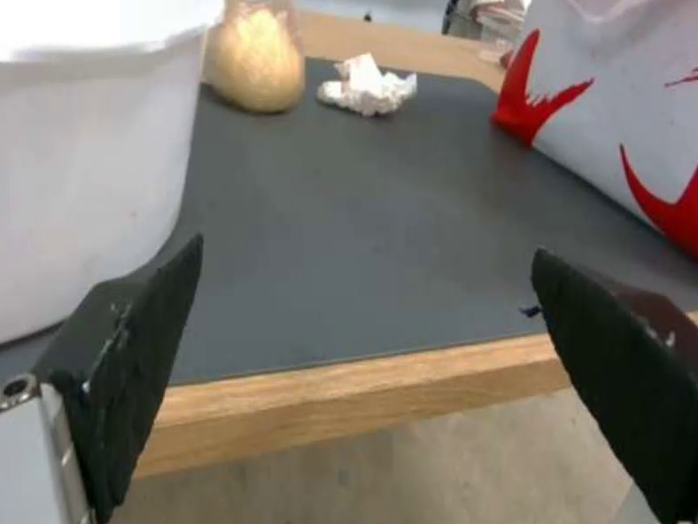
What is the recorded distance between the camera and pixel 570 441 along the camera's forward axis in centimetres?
126.8

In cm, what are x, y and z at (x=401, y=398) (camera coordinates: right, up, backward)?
(2.4, -4.6, -19.8)

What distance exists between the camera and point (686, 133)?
1.043 feet

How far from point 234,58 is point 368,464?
0.88m

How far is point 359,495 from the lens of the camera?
3.271 ft

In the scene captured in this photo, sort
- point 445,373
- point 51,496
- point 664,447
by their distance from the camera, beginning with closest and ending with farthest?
1. point 51,496
2. point 664,447
3. point 445,373

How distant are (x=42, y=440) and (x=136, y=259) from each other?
134mm

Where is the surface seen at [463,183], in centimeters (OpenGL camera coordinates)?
(9.3, 4.8, -35.8)

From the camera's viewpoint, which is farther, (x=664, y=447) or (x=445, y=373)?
(x=445, y=373)

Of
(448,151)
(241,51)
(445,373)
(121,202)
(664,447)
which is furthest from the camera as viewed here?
(448,151)

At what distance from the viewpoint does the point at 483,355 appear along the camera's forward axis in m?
0.22

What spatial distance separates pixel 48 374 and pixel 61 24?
24.7cm

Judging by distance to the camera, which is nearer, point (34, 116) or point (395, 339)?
point (34, 116)

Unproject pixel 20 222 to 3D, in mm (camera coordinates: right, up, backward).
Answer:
(-105, 9, -134)

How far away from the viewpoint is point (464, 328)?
0.741ft

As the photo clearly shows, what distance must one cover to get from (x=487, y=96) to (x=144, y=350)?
565 mm

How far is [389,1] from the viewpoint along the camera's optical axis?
3156 mm

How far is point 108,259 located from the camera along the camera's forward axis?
0.17 m

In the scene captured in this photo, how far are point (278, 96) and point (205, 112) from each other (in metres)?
0.06

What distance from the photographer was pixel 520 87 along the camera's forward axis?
1.496 ft

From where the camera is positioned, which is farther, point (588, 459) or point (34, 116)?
point (588, 459)

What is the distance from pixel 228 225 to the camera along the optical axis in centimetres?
24.3

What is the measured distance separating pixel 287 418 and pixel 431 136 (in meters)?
0.30
